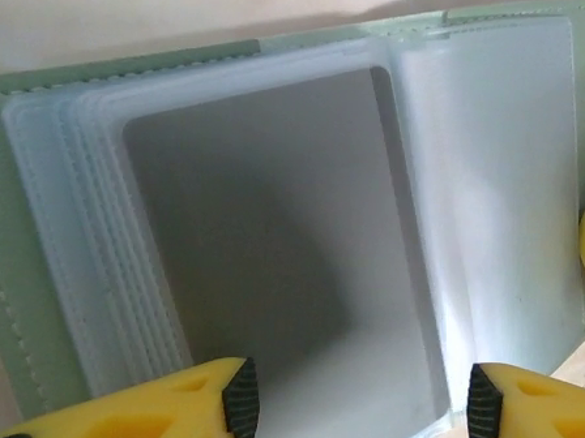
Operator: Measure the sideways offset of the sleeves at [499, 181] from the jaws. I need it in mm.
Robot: Right: 35 mm
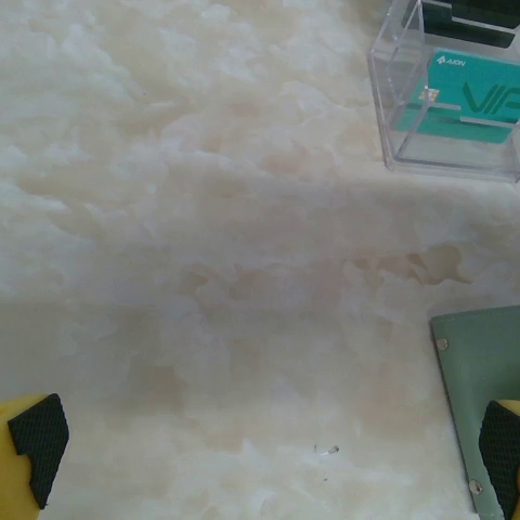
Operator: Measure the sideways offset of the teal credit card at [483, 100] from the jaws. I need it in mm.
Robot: Right: 135 mm
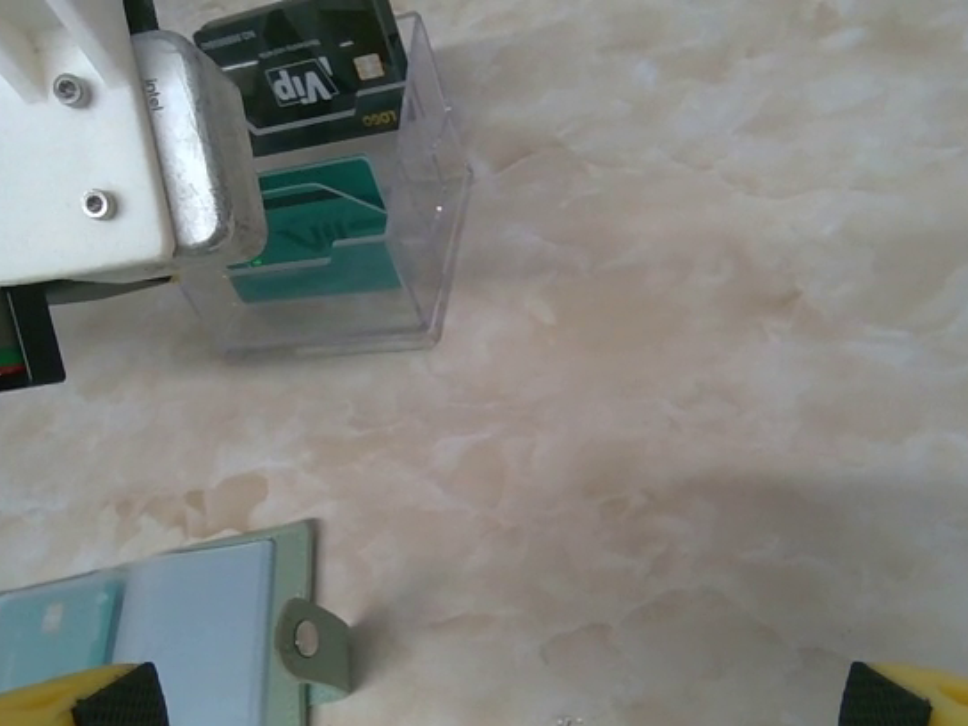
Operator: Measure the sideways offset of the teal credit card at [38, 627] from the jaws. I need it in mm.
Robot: Left: 176 mm
